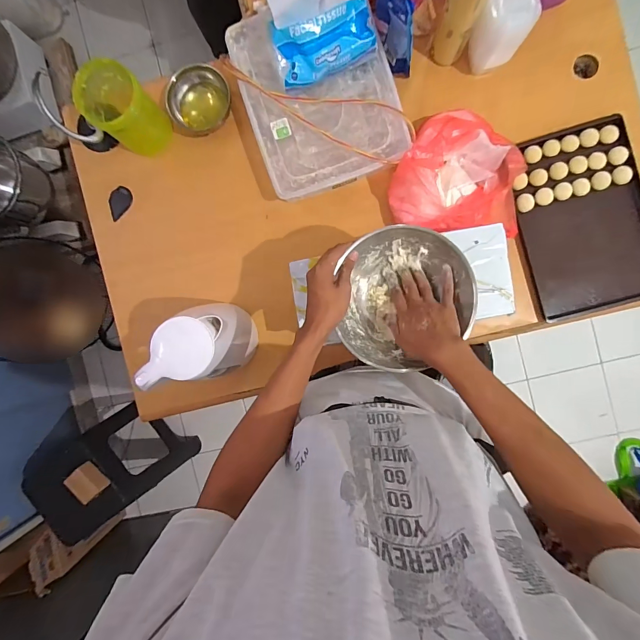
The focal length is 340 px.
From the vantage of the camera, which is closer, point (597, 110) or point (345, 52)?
point (345, 52)

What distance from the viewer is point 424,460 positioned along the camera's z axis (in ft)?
1.108

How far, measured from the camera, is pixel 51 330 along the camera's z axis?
1356 mm

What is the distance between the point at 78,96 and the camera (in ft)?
2.052

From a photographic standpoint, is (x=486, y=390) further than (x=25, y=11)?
No

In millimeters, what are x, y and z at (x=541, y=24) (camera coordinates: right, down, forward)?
(438, -583, 679)

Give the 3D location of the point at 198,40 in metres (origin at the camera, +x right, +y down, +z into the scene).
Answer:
(-0.501, -1.152, 1.416)

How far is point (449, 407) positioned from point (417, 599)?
1.066ft

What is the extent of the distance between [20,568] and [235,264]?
1494mm

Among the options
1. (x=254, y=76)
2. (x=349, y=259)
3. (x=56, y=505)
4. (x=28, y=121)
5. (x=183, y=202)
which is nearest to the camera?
(x=349, y=259)

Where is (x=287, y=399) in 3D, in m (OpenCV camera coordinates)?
(-0.042, 0.102, 0.441)

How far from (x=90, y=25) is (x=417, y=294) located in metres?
1.854

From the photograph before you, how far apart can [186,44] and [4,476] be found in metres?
1.892

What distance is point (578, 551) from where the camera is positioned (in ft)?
1.088

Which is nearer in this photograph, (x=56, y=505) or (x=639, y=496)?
(x=56, y=505)

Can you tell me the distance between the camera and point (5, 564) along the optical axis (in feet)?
4.065

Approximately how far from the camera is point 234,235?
2.521 feet

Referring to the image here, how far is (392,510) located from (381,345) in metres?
0.323

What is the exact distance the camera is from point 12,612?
1.278 meters

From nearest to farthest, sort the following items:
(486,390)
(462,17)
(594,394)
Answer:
(486,390) → (462,17) → (594,394)

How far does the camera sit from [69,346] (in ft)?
4.635

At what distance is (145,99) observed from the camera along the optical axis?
2.038 ft

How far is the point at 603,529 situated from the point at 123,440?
5.422 feet
